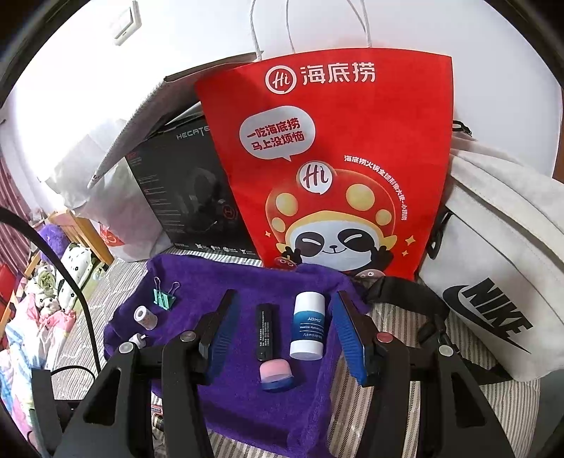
The point at <402, 241> is at a depth of 0.218 m.
From the viewpoint of this photo, the point at <202, 161> is 0.243 m away.
The segment joining the point at <115, 338> and the point at <224, 65> has a length of 0.400 m.
Of the point at <115, 338> and the point at <224, 65>, the one farther from the camera is the point at <115, 338>.
